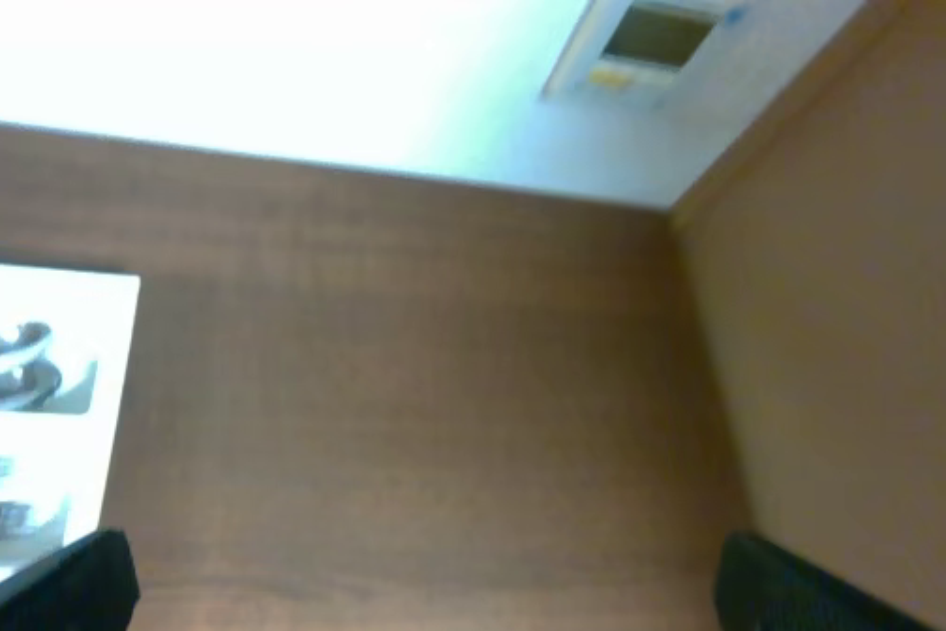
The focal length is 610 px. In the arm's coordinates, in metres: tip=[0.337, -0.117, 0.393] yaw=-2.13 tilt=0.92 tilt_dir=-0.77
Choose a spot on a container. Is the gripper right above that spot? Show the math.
Container: at (107, 393)
Spot straight below the gripper: (272, 622)
Gap right in the picture ≈ -0.139 m
Gap up in the picture ≈ 0.150 m
Picture right, in the arm's axes = (cos(yaw), sin(yaw)) = (cos(-2.13), sin(-2.13)) = (-0.531, -0.848)
Picture up, in the arm's axes = (-sin(yaw), cos(yaw)) = (0.848, -0.531)
Move = gap right · picture right + gap up · picture up = -0.139 · (-0.531, -0.848) + 0.150 · (0.848, -0.531) = (0.201, 0.038) m
Goal = tip + move = (0.337, -0.117) + (0.201, 0.038) = (0.538, -0.079) m
Distance to move = √(0.201² + 0.038²) = 0.205 m
Lined up (within 0.02 m)? 0.205 ≥ 0.02, so no
